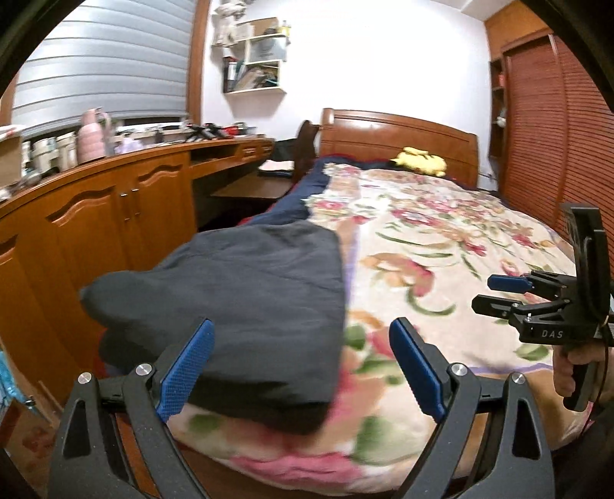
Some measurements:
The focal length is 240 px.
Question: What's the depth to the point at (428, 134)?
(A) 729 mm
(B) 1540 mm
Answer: (B) 1540 mm

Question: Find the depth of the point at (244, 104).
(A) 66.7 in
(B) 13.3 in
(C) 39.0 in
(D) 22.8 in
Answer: (A) 66.7 in

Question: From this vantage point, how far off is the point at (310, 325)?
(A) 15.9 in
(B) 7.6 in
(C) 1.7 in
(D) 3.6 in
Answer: (B) 7.6 in

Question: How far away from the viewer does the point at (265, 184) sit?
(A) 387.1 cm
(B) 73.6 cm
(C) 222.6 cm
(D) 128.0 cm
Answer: (D) 128.0 cm

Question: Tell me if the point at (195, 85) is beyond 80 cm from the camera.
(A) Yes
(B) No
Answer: (A) Yes

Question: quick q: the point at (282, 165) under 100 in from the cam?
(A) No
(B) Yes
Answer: (B) Yes

